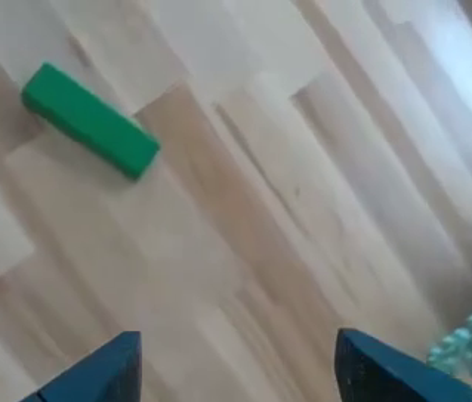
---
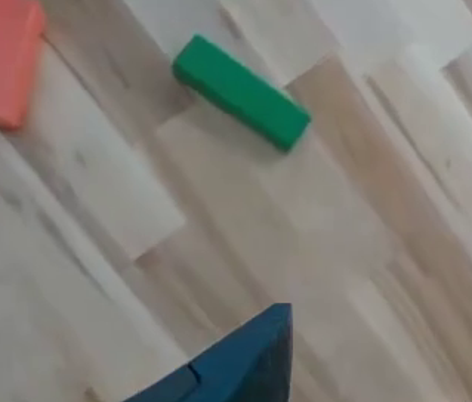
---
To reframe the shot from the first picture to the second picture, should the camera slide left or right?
Left.
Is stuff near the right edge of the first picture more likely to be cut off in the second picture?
Yes.
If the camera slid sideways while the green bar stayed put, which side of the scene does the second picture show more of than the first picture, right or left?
Left.
